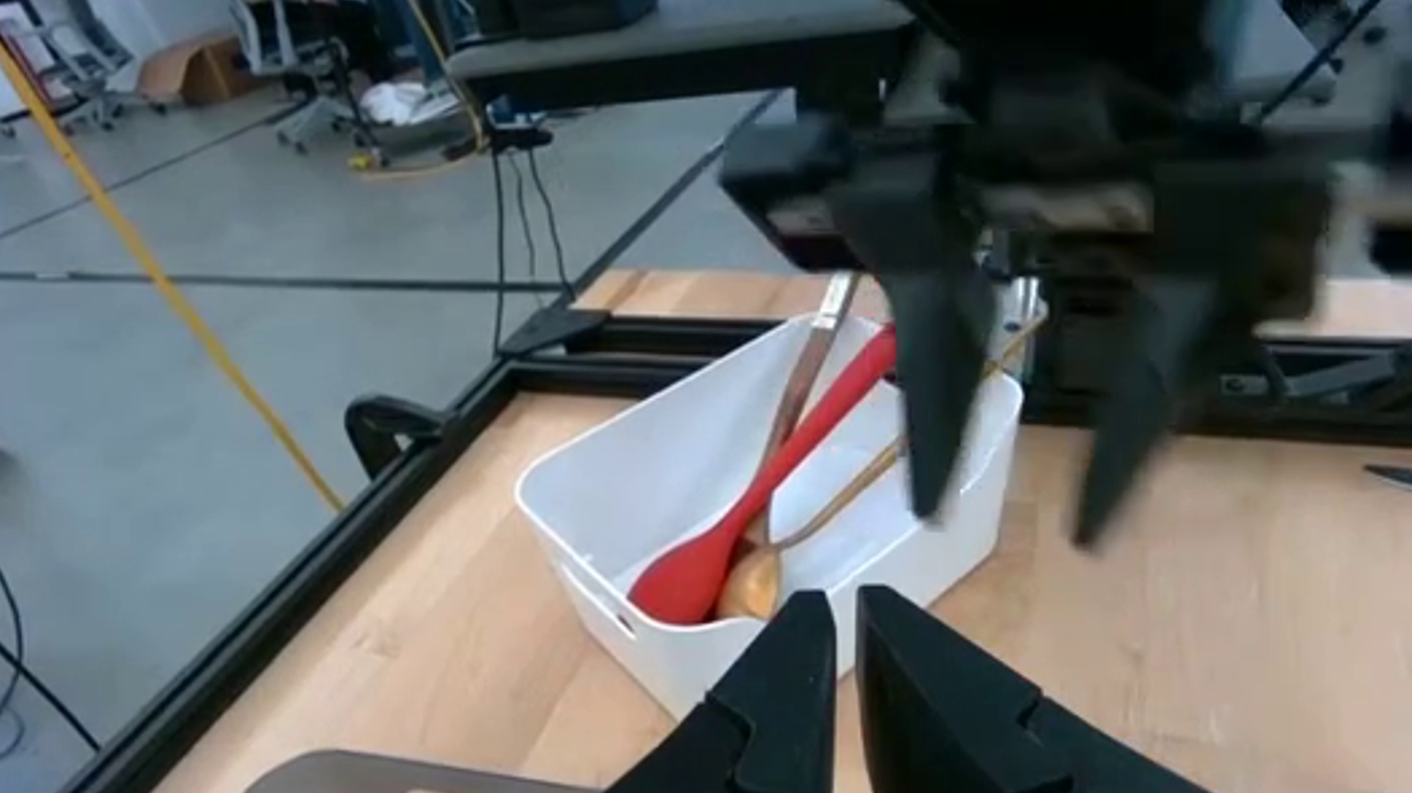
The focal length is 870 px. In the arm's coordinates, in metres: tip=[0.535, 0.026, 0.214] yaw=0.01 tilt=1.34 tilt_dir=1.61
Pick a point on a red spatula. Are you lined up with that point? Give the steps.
Red spatula: pixel (687, 576)
Where the gripper would land, going straight down: below the image
Error right in the image ≈ -0.062 m
Error up in the image ≈ 0.210 m
Image right, in the arm's axes = (cos(yaw), sin(yaw)) = (cos(0.01), sin(0.01)) = (1.000, 0.010)
Image up, in the arm's axes = (-sin(yaw), cos(yaw)) = (-0.010, 1.000)
Move = error right × image right + error up × image up = -0.062 × (1.000, 0.010) + 0.210 × (-0.010, 1.000) = (-0.064, 0.209) m
New position = tip + move = (0.535, 0.026) + (-0.064, 0.209) = (0.471, 0.235) m
Distance to move = √((-0.064)² + 0.209²) = 0.219 m
Lined up (within 0.02 m)? 0.219 ≥ 0.02, so no
